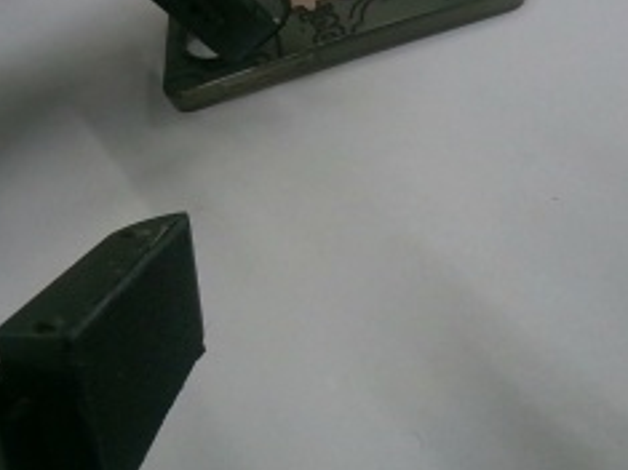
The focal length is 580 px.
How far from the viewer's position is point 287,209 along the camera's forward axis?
21.5cm

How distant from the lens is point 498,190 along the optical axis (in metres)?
0.19

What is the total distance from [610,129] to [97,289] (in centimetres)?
17.5

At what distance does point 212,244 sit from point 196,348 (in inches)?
4.55

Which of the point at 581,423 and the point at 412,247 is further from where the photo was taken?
the point at 412,247

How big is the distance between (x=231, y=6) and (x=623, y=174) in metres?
0.15

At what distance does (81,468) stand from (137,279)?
2.5 centimetres

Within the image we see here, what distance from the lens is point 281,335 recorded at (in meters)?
0.18

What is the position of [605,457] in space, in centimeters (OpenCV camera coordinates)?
(7.0, 5.4, 13.1)

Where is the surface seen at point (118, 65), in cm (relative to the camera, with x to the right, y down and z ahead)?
(-9.8, -8.6, 31.2)

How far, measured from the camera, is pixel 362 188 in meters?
0.21

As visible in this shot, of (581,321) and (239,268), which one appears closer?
(581,321)

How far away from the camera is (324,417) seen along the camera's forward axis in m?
0.16

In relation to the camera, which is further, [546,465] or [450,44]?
[450,44]

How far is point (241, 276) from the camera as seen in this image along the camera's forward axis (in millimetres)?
203

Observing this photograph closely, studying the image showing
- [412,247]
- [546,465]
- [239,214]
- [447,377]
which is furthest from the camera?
[239,214]

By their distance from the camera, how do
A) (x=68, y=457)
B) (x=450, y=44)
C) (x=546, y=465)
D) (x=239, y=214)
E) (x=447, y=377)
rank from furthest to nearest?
1. (x=450, y=44)
2. (x=239, y=214)
3. (x=447, y=377)
4. (x=546, y=465)
5. (x=68, y=457)

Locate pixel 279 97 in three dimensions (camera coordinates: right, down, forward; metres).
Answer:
(-0.014, -0.059, 0.256)

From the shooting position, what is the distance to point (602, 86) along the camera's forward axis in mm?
201

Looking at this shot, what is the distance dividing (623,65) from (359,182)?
0.11 metres

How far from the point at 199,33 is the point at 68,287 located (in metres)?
0.16

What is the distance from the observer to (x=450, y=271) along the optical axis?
0.18 metres

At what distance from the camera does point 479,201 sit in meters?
0.19
